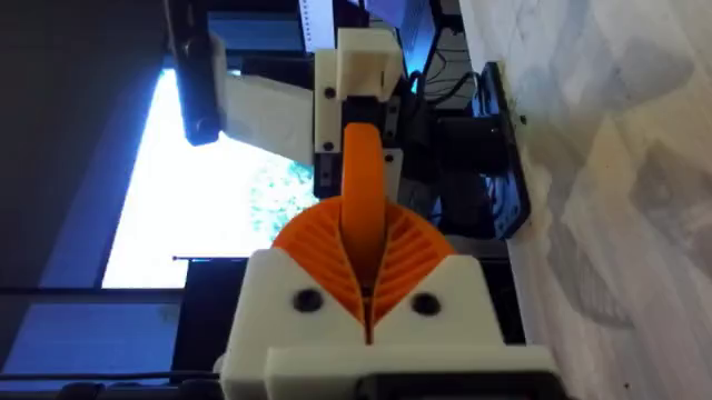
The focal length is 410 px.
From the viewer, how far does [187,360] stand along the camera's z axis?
1722mm

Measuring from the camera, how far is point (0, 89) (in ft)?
10.083

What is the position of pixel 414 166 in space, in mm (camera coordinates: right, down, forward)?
(54, -28, 413)

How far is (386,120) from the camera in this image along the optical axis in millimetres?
298

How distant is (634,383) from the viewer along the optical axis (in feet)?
0.782

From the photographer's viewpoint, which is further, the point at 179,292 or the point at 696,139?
the point at 179,292

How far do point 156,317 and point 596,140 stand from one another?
8.662ft

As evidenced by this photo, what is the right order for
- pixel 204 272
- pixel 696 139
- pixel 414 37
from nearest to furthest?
pixel 696 139
pixel 414 37
pixel 204 272

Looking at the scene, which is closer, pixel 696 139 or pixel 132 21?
pixel 696 139

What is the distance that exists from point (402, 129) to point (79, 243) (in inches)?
115.48

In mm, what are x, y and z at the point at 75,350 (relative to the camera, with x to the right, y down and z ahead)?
(-1588, 874, 2257)

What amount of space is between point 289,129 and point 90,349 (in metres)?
2.599

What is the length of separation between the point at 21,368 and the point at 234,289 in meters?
1.317

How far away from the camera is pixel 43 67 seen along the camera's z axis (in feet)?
10.684

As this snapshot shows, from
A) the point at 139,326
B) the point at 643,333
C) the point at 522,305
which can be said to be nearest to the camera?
the point at 643,333

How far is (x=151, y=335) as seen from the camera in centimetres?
234.2

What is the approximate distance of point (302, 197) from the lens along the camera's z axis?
3.075 metres

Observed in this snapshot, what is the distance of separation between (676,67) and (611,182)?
0.078 m

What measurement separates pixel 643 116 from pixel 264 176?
3.025m

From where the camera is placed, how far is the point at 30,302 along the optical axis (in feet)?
7.763

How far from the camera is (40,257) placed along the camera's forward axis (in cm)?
251.1

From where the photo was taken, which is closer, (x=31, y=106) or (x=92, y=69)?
(x=31, y=106)

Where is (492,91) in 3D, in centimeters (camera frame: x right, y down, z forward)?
(14.7, -11.5, 45.7)
